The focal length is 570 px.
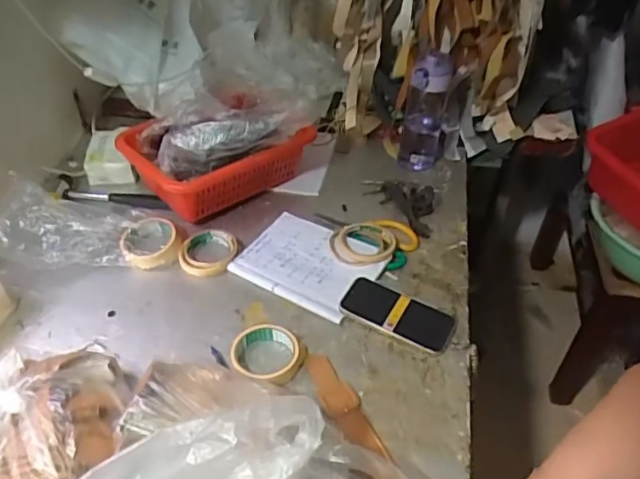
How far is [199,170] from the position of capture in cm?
92.2

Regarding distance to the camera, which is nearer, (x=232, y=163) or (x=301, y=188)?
(x=232, y=163)

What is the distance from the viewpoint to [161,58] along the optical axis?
3.430 ft

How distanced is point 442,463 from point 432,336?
0.181 metres

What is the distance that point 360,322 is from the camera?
82.4 cm

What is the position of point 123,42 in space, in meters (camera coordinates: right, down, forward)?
(-0.352, -0.351, 1.003)

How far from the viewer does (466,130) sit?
1.167 m

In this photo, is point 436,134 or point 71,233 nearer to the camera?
point 71,233

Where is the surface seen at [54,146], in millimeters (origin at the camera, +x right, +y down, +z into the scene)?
(-550, -192, 1146)

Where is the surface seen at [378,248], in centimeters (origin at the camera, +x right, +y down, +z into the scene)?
(9.5, 1.4, 94.1)

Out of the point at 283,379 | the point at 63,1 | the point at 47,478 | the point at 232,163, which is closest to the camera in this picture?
the point at 47,478

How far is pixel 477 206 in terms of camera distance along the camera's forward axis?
1584mm

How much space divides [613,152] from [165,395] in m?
0.977

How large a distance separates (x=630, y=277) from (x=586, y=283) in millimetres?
262

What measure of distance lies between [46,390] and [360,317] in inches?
16.75

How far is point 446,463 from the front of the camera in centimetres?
67.7

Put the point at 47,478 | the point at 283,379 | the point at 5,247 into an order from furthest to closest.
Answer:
1. the point at 5,247
2. the point at 283,379
3. the point at 47,478

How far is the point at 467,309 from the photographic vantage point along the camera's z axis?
85.3 centimetres

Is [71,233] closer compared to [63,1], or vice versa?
[71,233]

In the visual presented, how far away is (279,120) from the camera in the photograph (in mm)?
907

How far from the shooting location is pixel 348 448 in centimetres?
59.2

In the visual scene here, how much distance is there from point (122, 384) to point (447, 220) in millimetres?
590

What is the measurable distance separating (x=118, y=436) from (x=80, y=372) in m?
0.100
